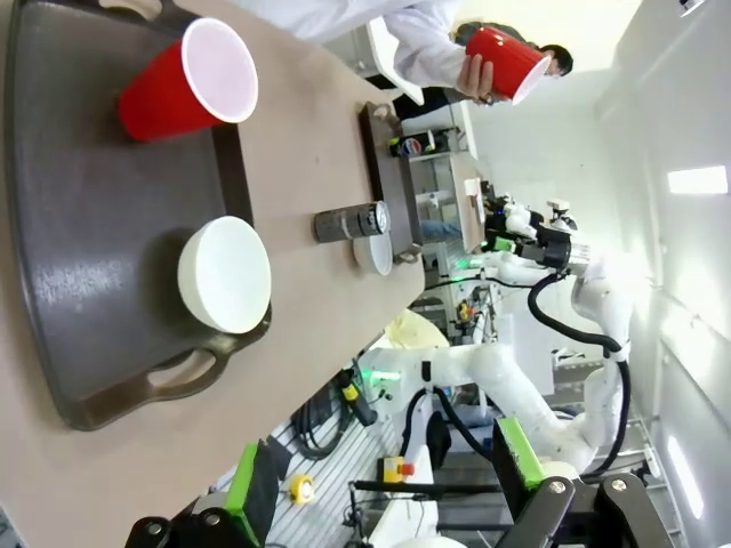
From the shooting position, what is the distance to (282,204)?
1.913 feet

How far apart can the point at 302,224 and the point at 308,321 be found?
0.487 feet

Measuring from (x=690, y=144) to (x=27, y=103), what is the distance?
3728 millimetres

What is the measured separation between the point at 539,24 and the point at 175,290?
4494 mm

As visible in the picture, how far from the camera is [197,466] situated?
0.389m

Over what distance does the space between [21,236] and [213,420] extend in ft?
0.926

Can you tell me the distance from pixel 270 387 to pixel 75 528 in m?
0.315

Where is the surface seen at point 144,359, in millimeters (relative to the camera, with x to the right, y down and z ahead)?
(-190, 68, 334)

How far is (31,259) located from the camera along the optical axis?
23.8 centimetres

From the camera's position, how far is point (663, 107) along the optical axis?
104.29 inches

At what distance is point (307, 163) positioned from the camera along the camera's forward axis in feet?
2.161

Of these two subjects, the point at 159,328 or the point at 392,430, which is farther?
the point at 392,430

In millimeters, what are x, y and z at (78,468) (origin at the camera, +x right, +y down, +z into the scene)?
(-224, 150, 257)

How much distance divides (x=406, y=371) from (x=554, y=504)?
3.406ft

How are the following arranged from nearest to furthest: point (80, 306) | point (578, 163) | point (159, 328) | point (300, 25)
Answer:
point (80, 306)
point (159, 328)
point (300, 25)
point (578, 163)

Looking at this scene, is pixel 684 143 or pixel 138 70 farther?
pixel 684 143

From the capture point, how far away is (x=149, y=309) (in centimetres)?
34.8

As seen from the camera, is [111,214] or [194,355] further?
[194,355]

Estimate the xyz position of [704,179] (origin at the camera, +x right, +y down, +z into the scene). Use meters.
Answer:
(2.617, -0.777, 2.259)

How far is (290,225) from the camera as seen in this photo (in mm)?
599

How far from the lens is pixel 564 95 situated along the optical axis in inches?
155.31

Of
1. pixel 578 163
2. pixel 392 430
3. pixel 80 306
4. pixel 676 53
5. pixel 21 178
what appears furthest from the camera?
pixel 578 163

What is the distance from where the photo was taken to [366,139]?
89.2cm
